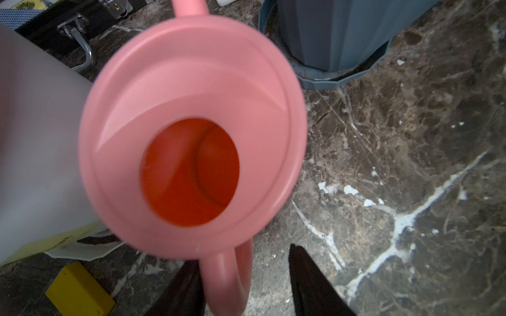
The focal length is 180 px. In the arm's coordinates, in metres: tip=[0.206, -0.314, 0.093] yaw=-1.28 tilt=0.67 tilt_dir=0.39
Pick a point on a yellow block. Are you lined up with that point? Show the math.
Yellow block: at (79, 292)
Where the gripper would land, going straight down: (255, 226)
Error right in the image: about -0.165 m
Error up in the image: about -0.056 m
Image right, in the arm's axes = (cos(yaw), sin(yaw)) = (cos(-1.28), sin(-1.28)) = (0.287, -0.958)
Image up, in the arm's axes = (-sin(yaw), cos(yaw)) = (0.958, 0.287)
Move = error right * image right + error up * image up = -0.165 * (0.287, -0.958) + (-0.056) * (0.958, 0.287) = (-0.101, 0.142) m
New position = tip + move = (0.206, -0.314) + (-0.101, 0.142) = (0.105, -0.172) m
Distance to move = sqrt((-0.101)^2 + 0.142^2) = 0.174 m
Lined up (within 0.02 m)? 0.174 >= 0.02, so no
